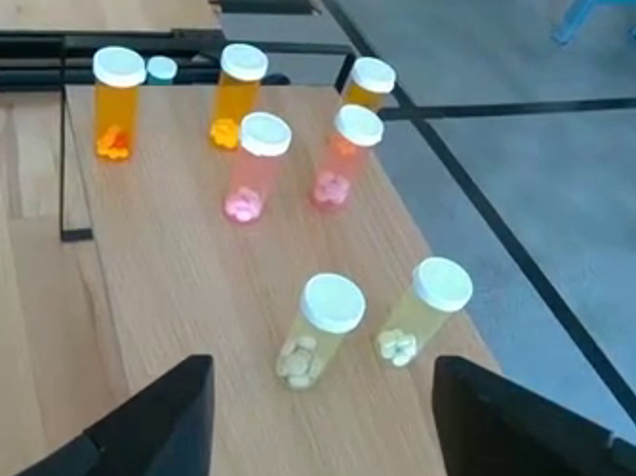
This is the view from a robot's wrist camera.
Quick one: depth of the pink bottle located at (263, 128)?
Somewhere near 0.317 meters.
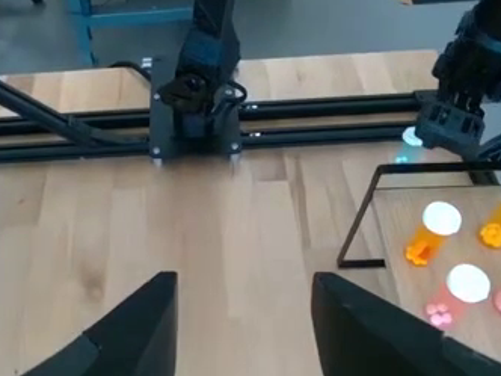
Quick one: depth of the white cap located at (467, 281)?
Somewhere near 0.339 meters.
